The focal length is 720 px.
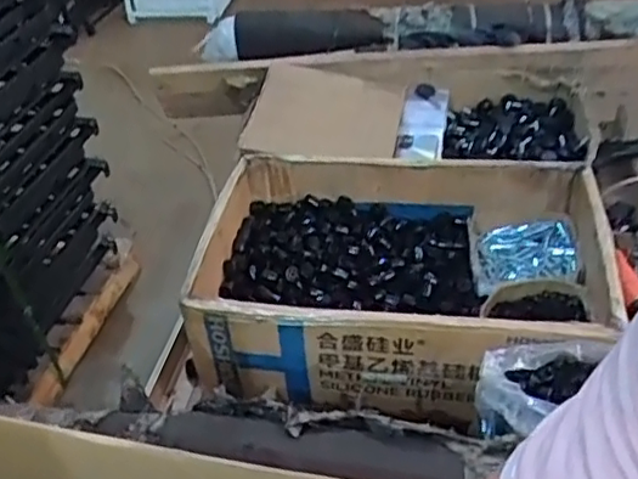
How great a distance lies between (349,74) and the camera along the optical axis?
1.393 metres

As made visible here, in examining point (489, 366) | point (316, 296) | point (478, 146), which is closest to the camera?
point (489, 366)

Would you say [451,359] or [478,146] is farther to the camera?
[478,146]

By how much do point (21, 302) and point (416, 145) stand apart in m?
1.002

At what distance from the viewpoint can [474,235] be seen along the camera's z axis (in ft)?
3.609

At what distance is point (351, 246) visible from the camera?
1.094 m

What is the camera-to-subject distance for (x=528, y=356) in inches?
30.61

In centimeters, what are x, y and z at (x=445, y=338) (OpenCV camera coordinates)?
(14.2, 11.2, 81.5)

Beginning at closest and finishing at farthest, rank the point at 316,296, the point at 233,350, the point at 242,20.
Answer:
the point at 233,350 < the point at 316,296 < the point at 242,20

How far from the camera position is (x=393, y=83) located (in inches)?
55.68

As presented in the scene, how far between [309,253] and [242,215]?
0.434 ft

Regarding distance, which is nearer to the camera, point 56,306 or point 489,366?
point 489,366

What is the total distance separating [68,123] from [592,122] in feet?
4.442

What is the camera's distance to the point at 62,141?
198.8 cm

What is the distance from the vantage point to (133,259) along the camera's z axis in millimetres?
2183

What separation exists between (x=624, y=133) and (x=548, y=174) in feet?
1.218

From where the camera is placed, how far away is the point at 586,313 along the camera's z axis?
970 mm

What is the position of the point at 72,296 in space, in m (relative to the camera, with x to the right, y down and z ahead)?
(-0.721, 0.165, 2.063)

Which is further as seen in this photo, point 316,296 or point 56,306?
point 56,306

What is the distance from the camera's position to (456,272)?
1.058 meters

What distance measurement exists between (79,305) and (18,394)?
378 millimetres

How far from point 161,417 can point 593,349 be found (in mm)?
456

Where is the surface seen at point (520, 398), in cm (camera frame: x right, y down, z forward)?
(19.8, 15.6, 71.3)
